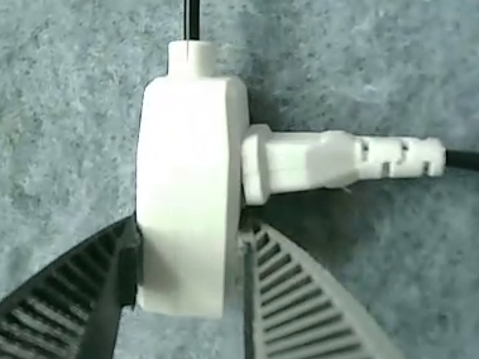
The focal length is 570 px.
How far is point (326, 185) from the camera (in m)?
0.110
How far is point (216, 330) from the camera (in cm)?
14.2
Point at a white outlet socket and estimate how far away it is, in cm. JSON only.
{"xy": [191, 181], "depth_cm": 11.3}
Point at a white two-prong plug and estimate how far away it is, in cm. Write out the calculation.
Position in the image: (322, 162)
Edges: (243, 164), (444, 164)
Span in the image = 444 - 243 = 201 px
Real span ≈ 3.7 cm
Depth = focal length × real span / span in the image = 570 × 3.7 / 201 = 10.5 cm
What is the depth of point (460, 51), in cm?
11.2
